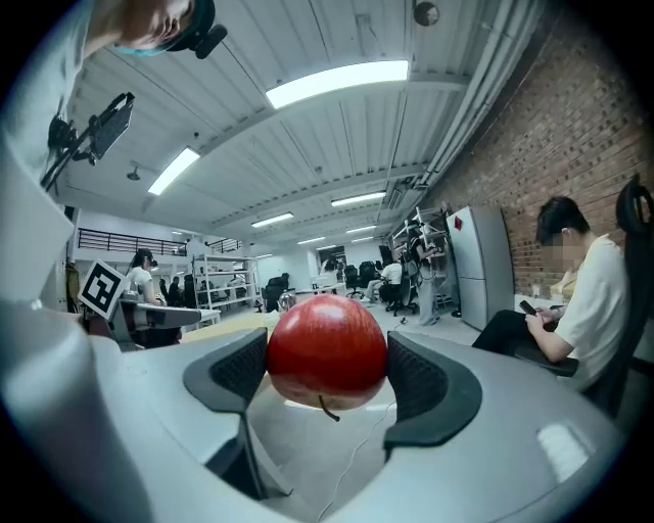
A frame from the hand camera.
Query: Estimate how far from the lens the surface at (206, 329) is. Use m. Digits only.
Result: 0.99
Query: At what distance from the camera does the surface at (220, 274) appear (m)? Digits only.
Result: 3.45
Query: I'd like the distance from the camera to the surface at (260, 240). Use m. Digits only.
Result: 5.05
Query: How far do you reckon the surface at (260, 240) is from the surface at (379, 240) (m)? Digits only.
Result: 4.21
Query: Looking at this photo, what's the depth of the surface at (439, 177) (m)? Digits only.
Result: 2.47
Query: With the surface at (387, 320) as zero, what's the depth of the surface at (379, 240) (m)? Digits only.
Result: 2.80
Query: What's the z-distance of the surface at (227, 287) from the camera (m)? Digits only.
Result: 3.63
